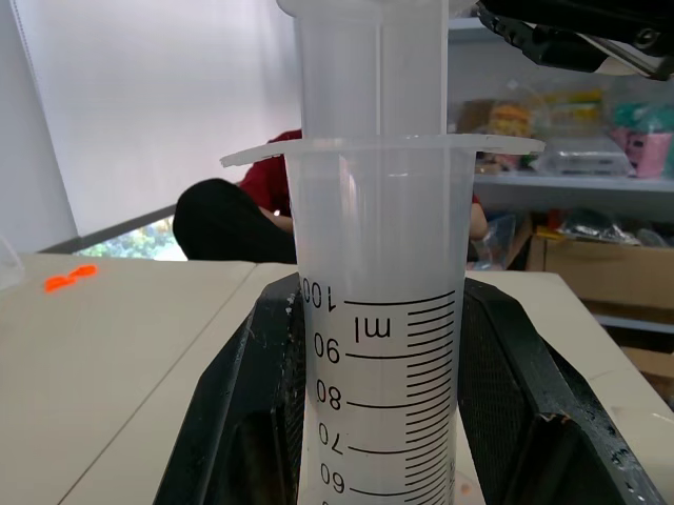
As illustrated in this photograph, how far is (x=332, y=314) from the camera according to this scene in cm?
7.8

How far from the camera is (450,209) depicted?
0.248 feet

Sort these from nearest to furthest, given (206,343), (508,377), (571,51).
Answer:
(508,377) < (571,51) < (206,343)

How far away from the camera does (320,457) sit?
89mm

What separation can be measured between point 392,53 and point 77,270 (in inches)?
22.81

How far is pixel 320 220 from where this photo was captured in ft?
0.249

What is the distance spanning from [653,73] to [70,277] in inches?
23.05

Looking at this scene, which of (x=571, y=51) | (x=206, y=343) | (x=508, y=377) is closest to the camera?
(x=508, y=377)

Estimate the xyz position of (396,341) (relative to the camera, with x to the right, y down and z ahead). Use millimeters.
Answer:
(11, 16, 76)

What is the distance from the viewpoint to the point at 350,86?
0.241 ft

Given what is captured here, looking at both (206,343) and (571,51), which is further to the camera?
(206,343)

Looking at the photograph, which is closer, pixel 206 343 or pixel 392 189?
pixel 392 189

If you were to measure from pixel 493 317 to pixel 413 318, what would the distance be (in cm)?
1.4

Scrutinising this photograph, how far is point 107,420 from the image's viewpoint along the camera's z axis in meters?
0.293

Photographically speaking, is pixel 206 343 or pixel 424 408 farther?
pixel 206 343

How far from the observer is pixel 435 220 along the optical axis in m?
0.074

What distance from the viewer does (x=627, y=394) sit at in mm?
325

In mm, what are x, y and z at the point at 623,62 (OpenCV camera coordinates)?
(83, -55, 118)

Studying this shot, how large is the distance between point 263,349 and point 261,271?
0.476m

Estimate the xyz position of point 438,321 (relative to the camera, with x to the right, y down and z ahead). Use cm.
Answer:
(1.9, 1.3, 7.8)

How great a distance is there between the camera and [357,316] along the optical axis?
0.076 meters

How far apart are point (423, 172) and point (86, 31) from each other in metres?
1.004
